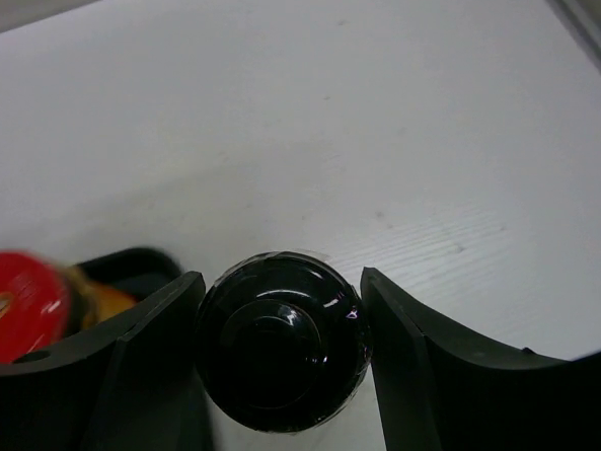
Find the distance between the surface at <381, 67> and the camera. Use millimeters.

371 mm

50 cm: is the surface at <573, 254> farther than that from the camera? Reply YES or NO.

NO

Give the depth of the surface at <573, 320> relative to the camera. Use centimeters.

27.9 cm

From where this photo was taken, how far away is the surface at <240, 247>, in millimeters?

323 mm

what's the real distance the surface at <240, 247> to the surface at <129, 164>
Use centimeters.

13.7 cm

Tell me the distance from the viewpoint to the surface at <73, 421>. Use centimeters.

6.3 cm

